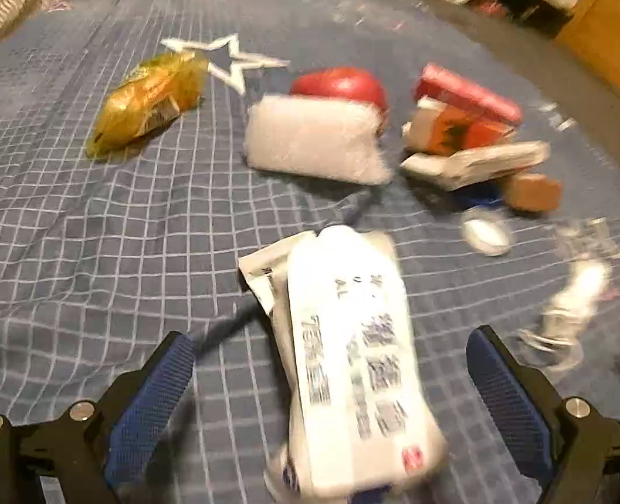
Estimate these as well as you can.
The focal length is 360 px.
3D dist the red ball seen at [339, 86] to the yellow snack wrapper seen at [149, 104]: 5.1 inches
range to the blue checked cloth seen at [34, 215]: 6.5 inches
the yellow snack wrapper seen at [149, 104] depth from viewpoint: 8.1 inches
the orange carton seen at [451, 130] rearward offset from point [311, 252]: 4.8 inches
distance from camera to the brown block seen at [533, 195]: 9.9 inches
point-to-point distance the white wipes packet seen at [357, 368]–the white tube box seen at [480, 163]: 7.1 inches
